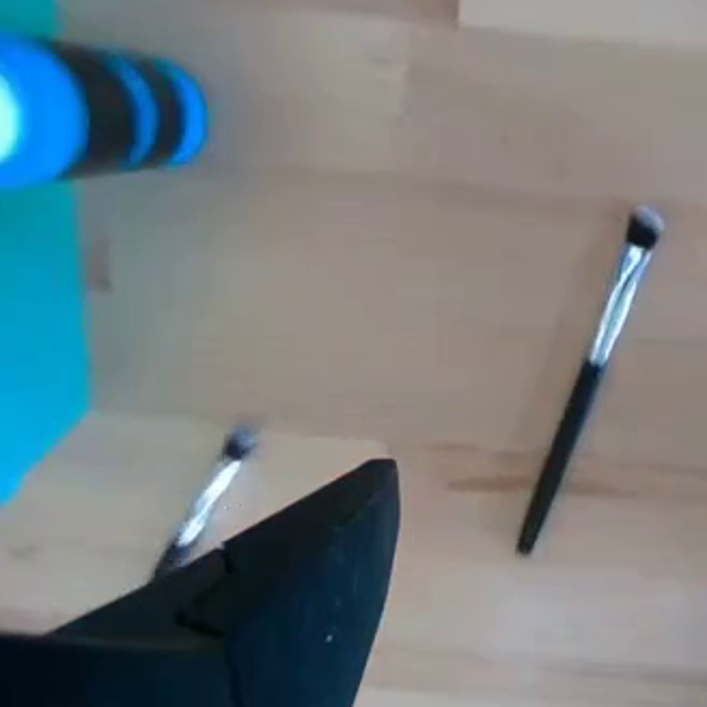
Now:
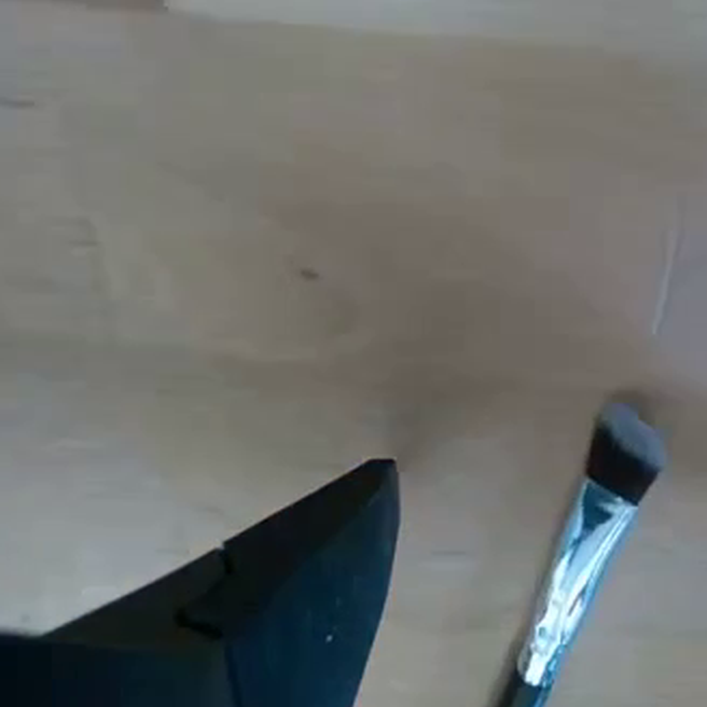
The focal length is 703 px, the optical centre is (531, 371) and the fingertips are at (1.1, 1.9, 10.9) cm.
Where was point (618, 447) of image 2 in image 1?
[641, 225]
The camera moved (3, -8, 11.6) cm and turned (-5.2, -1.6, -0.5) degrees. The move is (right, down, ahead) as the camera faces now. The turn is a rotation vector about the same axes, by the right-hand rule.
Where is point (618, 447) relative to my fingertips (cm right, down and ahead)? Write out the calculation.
Match in image 1: (641, 225)
Lens distortion: small
With the camera's turn undone = (641, 225) rotated by (5.2, 1.6, 0.5) degrees = (666, 157)
Disparity in y = 157 - 447 = -290 px
Pixels from centre = 157 - 371 = -214 px
Depth = (focal length × move down - pixels from centre × move ahead) / disparity = (703 × (-8) - (-214) × 11.6) / (-290) = (-5624 - (-2482.4)) / (-290) = -3141.6 / (-290) = 10.8 cm
Right of the camera = (x - centre x) × depth / focal length = (618 - 531) × 10.8 / 703 = 1.3 cm
Down from the camera = (y - centre y) × depth / focal length = (447 - 371) × 10.8 / 703 = 1.2 cm
From the fingertips = (right, down, depth) - fingertips = (1.3, 1.2, 10.8) - (1.1, 1.9, 10.9) = (0.2, -0.7, -0.1) cm
If I closed now, would that point be between the fingertips? yes
